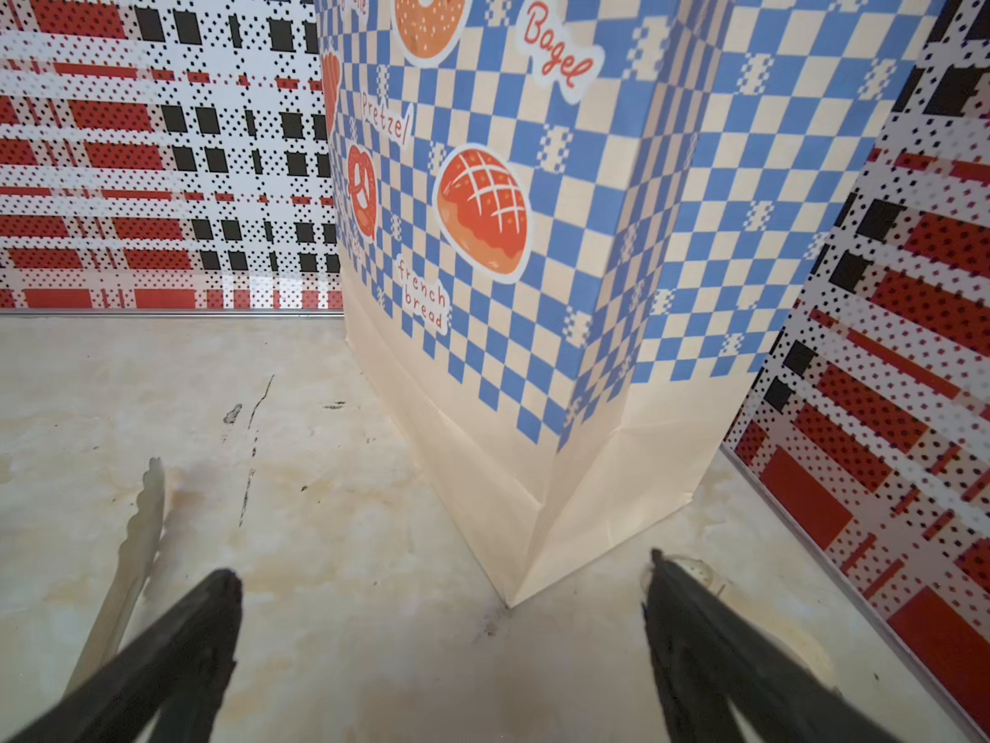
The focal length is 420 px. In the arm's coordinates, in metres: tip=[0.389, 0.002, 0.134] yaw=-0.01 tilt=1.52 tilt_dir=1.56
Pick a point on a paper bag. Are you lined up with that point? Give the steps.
Paper bag: at (568, 303)
Going straight down, the gripper lands: below the image
Error right in the image: about 0.040 m
Error up in the image: about 0.069 m
Image right, in the arm's axes = (cos(yaw), sin(yaw)) = (cos(-0.01), sin(-0.01)) = (1.000, -0.010)
Image up, in the arm's axes = (-sin(yaw), cos(yaw)) = (0.010, 1.000)
Move = error right * image right + error up * image up = 0.040 * (1.000, -0.010) + 0.069 * (0.010, 1.000) = (0.041, 0.069) m
Target = tip + move = (0.389, 0.002) + (0.041, 0.069) = (0.430, 0.071) m
Length of the move = sqrt(0.041^2 + 0.069^2) = 0.080 m
Lined up (within 0.02 m)? 0.080 >= 0.02, so no
